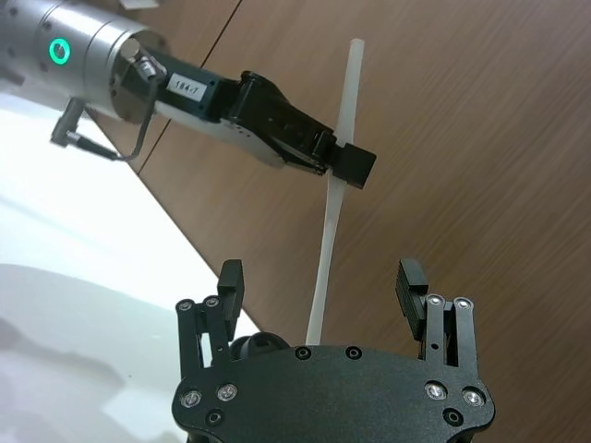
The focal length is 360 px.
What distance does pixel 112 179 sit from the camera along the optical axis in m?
0.662

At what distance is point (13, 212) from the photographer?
1.405 ft

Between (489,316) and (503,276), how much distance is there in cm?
4.6

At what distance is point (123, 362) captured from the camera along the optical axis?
1.166 feet

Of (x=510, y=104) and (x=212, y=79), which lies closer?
(x=212, y=79)

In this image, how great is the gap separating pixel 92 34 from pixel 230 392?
205mm

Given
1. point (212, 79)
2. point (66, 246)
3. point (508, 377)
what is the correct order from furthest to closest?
point (66, 246) > point (508, 377) > point (212, 79)

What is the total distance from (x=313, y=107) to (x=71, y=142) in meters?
0.403

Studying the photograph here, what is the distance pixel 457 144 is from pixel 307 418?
1.354 feet

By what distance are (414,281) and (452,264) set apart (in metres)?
0.293

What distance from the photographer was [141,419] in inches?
12.55

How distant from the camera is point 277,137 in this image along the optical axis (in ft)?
0.612

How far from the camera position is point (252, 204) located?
0.587 meters

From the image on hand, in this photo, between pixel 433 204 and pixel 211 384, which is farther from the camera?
pixel 433 204

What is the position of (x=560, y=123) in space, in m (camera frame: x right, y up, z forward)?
(0.281, 0.105, 0.384)

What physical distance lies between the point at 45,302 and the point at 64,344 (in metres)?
0.054

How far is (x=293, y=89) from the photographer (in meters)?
0.599

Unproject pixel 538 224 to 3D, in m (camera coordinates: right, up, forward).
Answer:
(0.255, -0.004, 0.380)

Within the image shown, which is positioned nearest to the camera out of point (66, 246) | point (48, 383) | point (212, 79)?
point (212, 79)

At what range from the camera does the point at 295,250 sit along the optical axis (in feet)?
1.754

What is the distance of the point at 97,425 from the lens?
0.960 feet

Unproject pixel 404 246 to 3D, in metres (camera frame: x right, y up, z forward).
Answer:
(0.134, -0.032, 0.452)

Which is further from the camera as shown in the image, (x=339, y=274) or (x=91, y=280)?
(x=339, y=274)
